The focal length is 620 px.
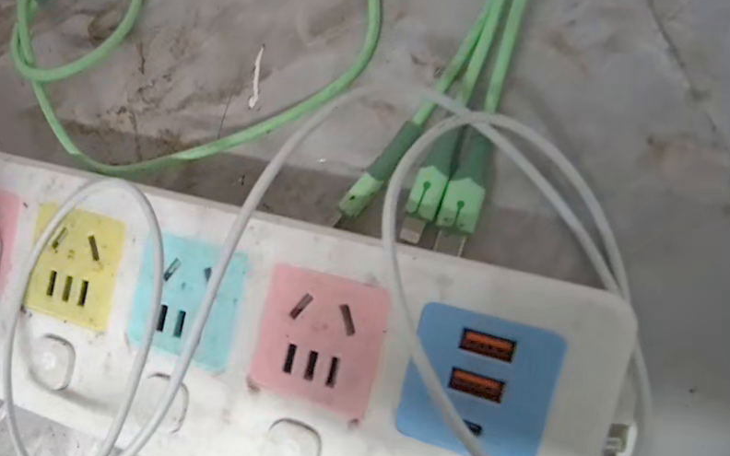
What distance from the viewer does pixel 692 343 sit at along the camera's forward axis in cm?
19.2

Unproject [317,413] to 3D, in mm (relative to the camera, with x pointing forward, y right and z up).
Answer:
(171, -14, -48)

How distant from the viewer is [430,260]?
17.2 cm

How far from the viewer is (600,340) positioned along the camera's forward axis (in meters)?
0.165

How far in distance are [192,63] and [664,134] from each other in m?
0.144

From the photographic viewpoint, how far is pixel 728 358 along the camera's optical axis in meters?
0.191

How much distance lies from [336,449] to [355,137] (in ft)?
0.303

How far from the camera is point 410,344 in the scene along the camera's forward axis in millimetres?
170

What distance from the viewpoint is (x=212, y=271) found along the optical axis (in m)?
0.179

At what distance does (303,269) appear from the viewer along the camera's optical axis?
17.6cm

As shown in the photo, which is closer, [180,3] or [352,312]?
[352,312]

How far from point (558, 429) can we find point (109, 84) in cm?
18.1

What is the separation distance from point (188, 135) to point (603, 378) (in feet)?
0.473

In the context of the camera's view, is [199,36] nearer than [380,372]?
No

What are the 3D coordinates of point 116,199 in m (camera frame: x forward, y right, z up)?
(0.185, -0.078, 0.009)

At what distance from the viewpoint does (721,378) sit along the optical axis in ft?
0.624

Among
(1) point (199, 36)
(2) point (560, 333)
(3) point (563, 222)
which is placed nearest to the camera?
(2) point (560, 333)
